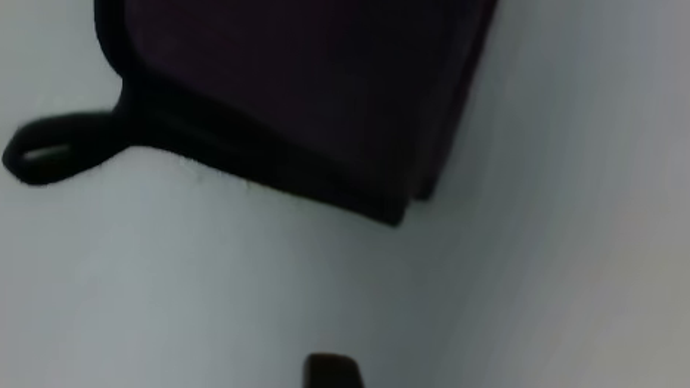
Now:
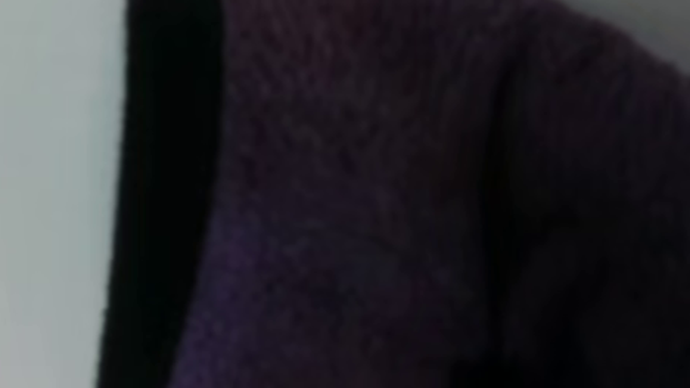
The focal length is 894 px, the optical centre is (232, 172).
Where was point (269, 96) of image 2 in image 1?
out of view
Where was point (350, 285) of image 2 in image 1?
out of view
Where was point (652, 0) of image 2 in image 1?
out of view
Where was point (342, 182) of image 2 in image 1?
out of view
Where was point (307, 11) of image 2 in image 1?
out of view
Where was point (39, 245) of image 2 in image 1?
out of view
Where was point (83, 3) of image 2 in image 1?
out of view
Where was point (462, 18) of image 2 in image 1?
out of view
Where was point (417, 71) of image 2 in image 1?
out of view
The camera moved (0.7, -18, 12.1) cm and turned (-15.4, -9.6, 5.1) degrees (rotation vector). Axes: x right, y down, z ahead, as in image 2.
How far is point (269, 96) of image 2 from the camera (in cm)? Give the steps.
Match in image 1: out of view, so can't triangulate
Estimated depth ≈ 10.2 cm
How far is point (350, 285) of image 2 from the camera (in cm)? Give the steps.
Match in image 1: out of view, so can't triangulate
Estimated depth ≈ 10.7 cm
